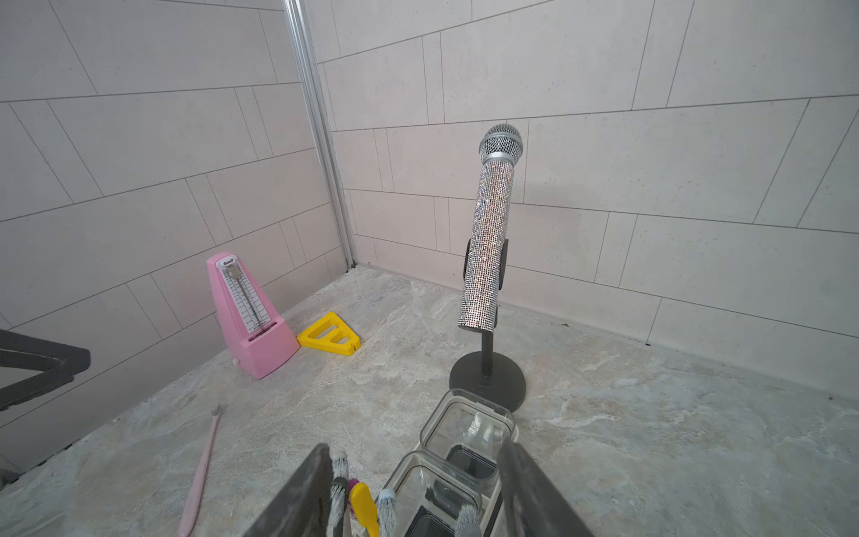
* **left or right the toothbrush handle:** left
* **the yellow brush side relative to gripper (left/right):** left
* **the toothbrush handle depth (from camera):** 14.9 in
